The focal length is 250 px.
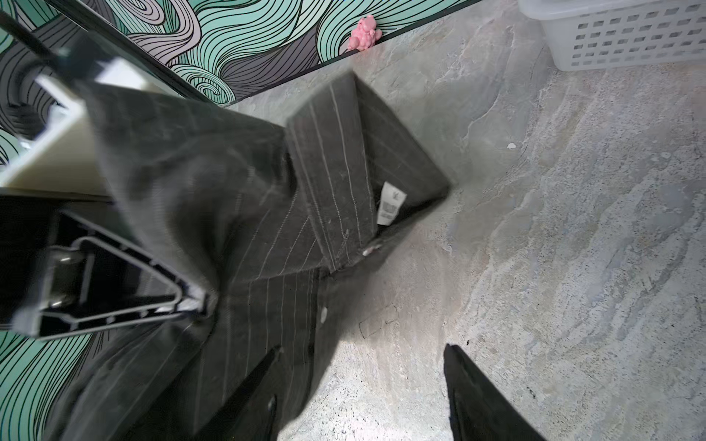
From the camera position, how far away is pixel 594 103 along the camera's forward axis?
262mm

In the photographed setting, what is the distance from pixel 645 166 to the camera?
0.741 feet

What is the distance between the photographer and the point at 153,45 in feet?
2.073

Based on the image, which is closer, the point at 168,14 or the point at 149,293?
the point at 149,293

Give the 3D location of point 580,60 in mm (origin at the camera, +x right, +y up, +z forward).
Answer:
(225, 151, 254)

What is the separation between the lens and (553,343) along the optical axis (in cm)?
22.0

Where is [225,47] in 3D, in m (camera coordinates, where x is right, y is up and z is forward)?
(-0.330, 0.387, 0.601)

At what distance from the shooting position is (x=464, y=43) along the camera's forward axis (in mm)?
372

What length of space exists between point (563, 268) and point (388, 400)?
8.55 inches

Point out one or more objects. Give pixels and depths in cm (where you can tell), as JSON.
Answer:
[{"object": "white label", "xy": [390, 202]}, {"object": "white perforated basket", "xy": [619, 38], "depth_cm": 21.6}]

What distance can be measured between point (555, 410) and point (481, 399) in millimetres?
220

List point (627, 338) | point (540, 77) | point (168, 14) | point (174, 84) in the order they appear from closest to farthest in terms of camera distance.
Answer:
point (627, 338)
point (540, 77)
point (168, 14)
point (174, 84)

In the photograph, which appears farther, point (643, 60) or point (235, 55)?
point (235, 55)

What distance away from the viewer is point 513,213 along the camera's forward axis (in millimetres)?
268

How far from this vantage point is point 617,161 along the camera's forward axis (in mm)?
237

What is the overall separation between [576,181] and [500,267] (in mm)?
110

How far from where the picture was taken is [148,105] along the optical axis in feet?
0.296

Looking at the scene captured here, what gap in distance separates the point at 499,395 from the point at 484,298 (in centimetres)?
21.7
